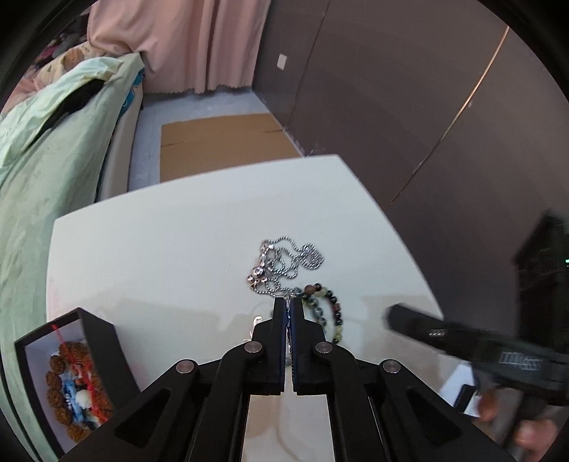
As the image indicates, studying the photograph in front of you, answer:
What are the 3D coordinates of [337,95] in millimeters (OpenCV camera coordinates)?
(201, -593, 694)

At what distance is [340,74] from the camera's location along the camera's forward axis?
631 mm

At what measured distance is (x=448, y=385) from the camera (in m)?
0.170

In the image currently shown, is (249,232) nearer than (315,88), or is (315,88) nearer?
(249,232)

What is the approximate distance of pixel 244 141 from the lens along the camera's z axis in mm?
1001

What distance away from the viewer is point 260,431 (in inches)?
5.15

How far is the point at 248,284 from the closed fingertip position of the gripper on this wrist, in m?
0.075

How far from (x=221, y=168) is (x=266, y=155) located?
9.37 inches

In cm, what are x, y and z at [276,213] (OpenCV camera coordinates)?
(-1.0, -3.8, 24.5)

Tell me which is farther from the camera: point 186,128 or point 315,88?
point 186,128

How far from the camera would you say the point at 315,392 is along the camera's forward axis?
6.7 cm

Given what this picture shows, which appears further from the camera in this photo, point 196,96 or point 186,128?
point 196,96

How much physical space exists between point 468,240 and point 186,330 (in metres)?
0.620

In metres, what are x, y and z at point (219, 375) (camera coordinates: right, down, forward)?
(-0.022, 0.043, 0.061)

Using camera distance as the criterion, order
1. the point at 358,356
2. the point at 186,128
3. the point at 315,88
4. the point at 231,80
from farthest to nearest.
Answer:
the point at 231,80 > the point at 186,128 > the point at 315,88 > the point at 358,356

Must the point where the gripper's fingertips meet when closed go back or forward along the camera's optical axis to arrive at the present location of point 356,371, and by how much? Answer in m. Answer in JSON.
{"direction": "back", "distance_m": 0.067}

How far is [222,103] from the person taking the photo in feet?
3.918

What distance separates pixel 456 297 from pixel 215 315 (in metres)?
0.637

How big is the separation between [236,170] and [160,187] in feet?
0.326

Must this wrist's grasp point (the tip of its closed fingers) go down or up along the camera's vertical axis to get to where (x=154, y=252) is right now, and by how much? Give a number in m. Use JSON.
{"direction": "up", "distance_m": 0.030}

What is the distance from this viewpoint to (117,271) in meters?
0.168

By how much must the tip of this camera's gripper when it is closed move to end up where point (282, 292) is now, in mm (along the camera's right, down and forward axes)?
(-3, 8, 70)

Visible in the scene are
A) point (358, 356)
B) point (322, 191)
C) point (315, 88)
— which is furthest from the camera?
point (315, 88)

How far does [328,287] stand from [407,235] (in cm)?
53.4

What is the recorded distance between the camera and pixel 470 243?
41.7 cm

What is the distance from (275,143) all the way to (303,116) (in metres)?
0.205

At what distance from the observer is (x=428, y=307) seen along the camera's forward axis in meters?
0.220
